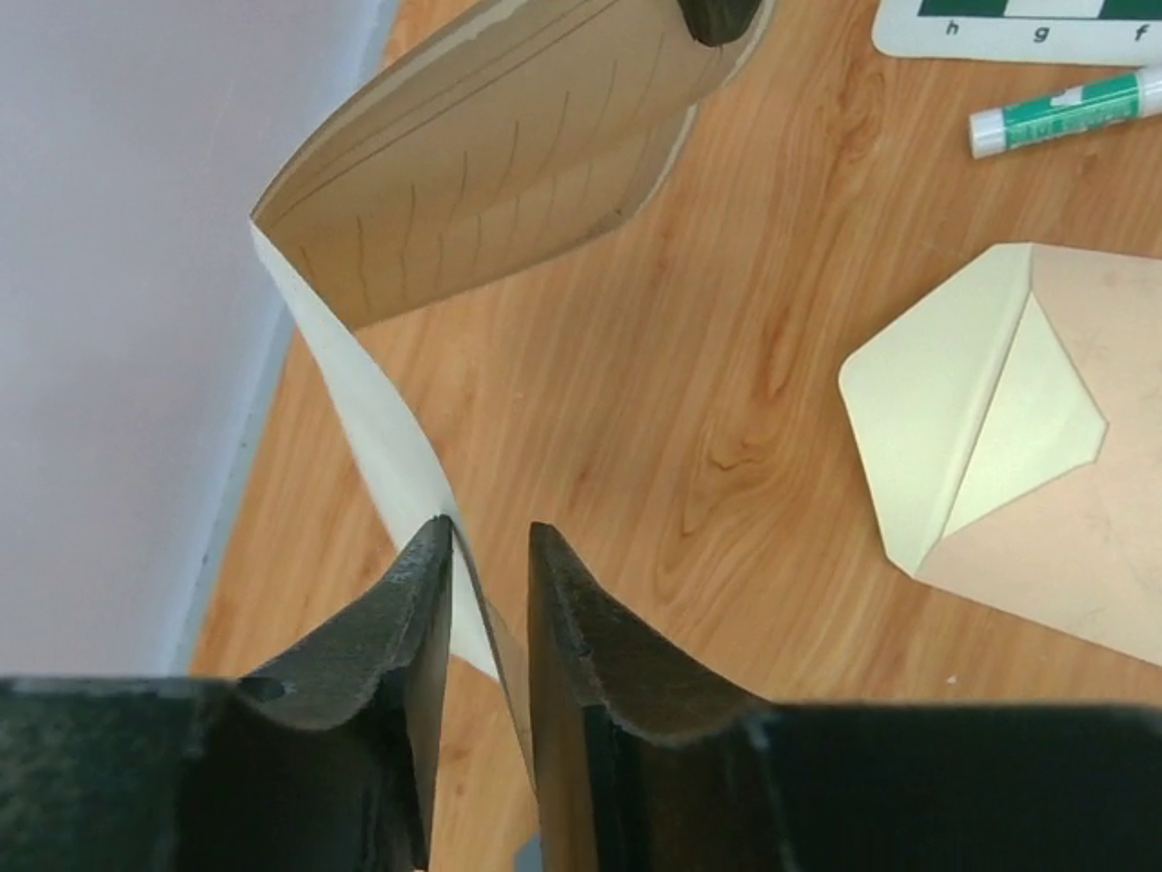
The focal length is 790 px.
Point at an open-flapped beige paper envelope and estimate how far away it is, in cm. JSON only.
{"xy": [1046, 395], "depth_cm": 34.2}
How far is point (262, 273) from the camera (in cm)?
59.0
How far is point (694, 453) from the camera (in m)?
0.42
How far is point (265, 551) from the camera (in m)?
0.58
